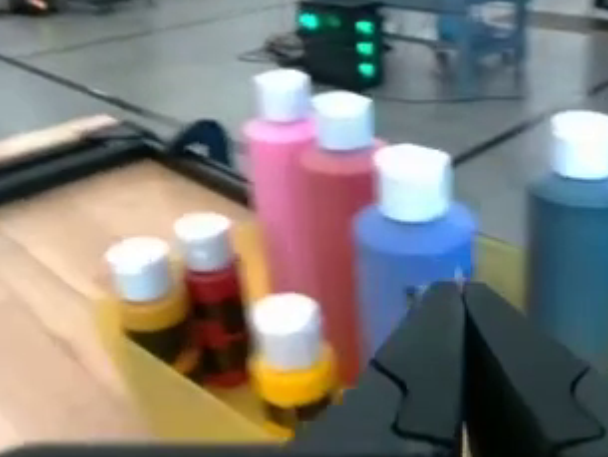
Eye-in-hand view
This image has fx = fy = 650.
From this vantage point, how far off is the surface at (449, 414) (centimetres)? 6.3 cm
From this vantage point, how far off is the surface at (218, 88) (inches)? 152.8 in
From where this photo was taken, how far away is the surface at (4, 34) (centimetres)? 547.4 cm
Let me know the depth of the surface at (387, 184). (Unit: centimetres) 24.3 cm
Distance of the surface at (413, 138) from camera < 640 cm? yes
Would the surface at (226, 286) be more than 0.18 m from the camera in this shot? yes
